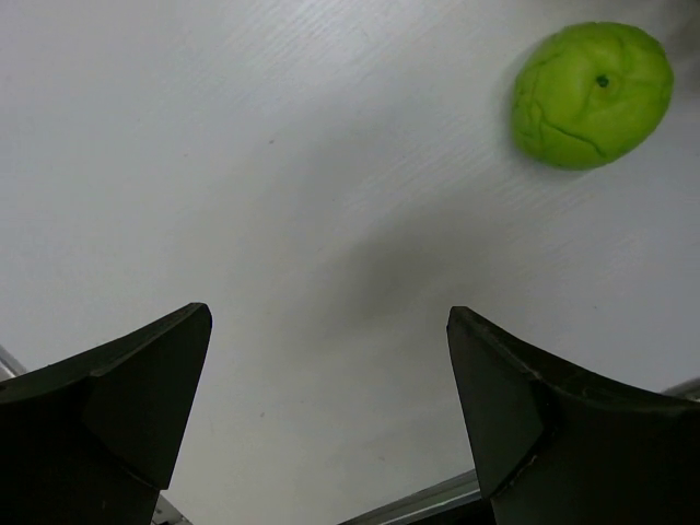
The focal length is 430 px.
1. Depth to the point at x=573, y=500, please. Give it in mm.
69 mm
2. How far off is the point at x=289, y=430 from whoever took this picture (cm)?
35.5 cm
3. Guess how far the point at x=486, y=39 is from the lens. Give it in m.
0.230 m
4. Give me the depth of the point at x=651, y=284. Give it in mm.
269 mm
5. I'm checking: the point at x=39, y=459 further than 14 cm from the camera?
no
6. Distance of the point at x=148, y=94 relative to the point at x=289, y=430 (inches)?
10.6 in
